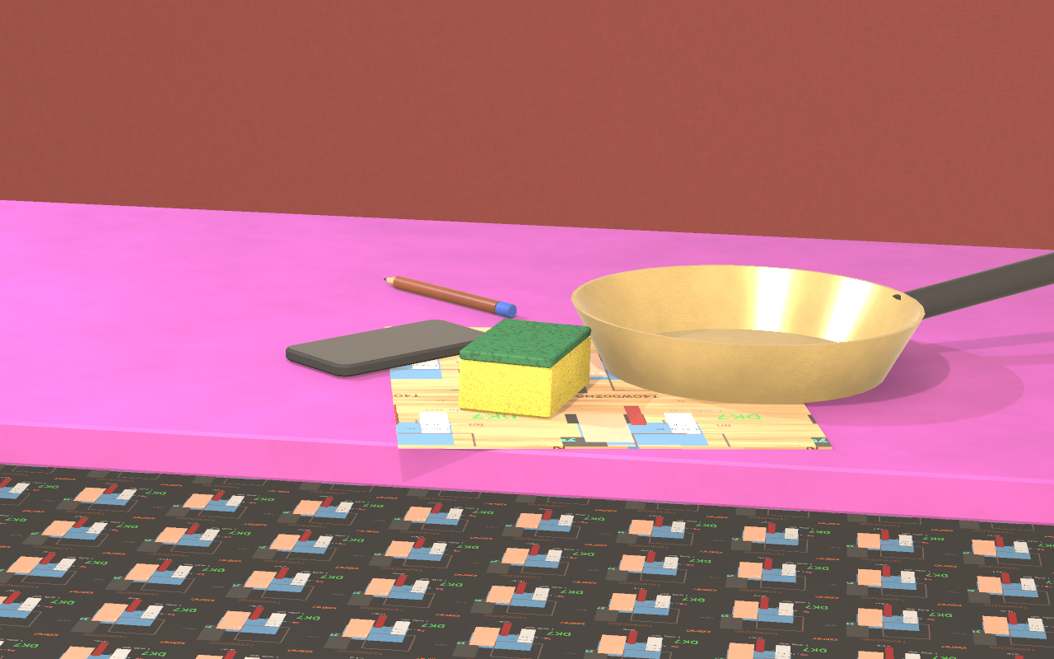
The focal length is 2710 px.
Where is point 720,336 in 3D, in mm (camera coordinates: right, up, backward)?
(137, -5, -1921)

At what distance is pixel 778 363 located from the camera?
1.74 meters

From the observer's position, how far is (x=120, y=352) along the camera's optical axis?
73.17 inches

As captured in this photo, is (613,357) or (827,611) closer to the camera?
(613,357)

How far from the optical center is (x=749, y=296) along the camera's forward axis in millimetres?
1950

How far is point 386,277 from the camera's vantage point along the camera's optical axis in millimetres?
2105

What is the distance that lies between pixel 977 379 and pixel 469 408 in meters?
0.36

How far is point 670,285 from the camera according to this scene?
6.374 ft

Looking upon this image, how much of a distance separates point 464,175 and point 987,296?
2.93 metres

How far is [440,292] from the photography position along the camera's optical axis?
2.02 meters

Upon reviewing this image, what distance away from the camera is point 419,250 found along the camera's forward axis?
2202 millimetres

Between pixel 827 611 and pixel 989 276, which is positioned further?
pixel 827 611

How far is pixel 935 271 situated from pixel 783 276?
0.871ft

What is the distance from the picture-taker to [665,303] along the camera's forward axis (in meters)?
1.94

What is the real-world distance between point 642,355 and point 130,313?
416mm

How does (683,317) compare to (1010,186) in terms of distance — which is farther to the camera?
(1010,186)

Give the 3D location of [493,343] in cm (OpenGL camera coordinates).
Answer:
(-2.1, -0.9, -174.0)
